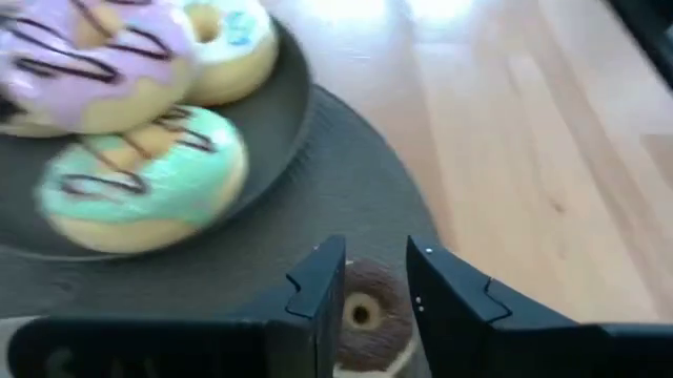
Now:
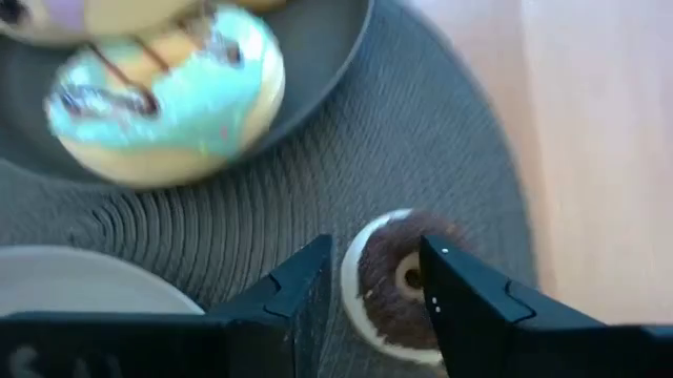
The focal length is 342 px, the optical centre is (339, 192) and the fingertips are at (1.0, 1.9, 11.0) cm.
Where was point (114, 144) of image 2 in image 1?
[106, 219]
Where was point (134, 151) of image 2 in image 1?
[124, 224]
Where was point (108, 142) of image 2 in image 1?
[101, 217]
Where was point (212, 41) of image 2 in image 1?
[187, 133]
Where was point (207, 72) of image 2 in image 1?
[185, 157]
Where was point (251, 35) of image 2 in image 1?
[217, 128]
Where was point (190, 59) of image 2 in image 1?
[169, 147]
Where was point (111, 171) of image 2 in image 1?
[101, 242]
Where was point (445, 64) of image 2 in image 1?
[374, 141]
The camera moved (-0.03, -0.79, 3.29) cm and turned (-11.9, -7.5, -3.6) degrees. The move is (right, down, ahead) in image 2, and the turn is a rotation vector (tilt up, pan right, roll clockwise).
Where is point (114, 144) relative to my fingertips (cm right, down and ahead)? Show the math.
Match in image 1: (106, 219)
Lens distortion: small
Corrected for the turn = (106, 219) rotated by (11.9, 7.5, 3.6) degrees = (166, 136)
Parallax in x = 166 - 114 = 52 px
Pixels from centre = 166 - 339 = -173 px
Depth = (focal length · move right - pixels from centre · move ahead) / parallax = (342 · (-0.03) - (-173) · 3.29) / 52 = (-10.26 - (-569.17)) / 52 = 558.91 / 52 = 10.7 cm
Right of the camera = (x - centre x) · depth / focal length = (114 - 339) · 10.7 / 342 = -7.0 cm
Down from the camera = (y - centre y) · depth / focal length = (144 - 192) · 10.7 / 342 = -1.5 cm
Offset = (right, down, depth) - fingertips = (-7.0, -1.5, 10.7) - (1.0, 1.9, 11.0) = (-8.0, -3.4, -0.3) cm
Would the fingertips close on that exact spot? no
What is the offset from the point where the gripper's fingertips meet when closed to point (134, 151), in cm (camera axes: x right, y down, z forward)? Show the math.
Match in image 1: (124, 224)
Lens distortion: small
Corrected for the turn = (124, 224) rotated by (11.9, 7.5, 3.6) degrees = (182, 141)
Parallax in x = 182 - 134 = 48 px
Pixels from centre = 182 - 339 = -157 px
Depth = (focal length · move right - pixels from centre · move ahead) / parallax = (342 · (-0.03) - (-157) · 3.29) / 48 = (-10.26 - (-516.53)) / 48 = 506.27 / 48 = 10.5 cm
Right of the camera = (x - centre x) · depth / focal length = (134 - 339) · 10.5 / 342 = -6.3 cm
Down from the camera = (y - centre y) · depth / focal length = (151 - 192) · 10.5 / 342 = -1.3 cm
Offset = (right, down, depth) - fingertips = (-6.3, -1.3, 10.5) - (1.0, 1.9, 11.0) = (-7.3, -3.2, -0.5) cm
Would the fingertips close on that exact spot? no
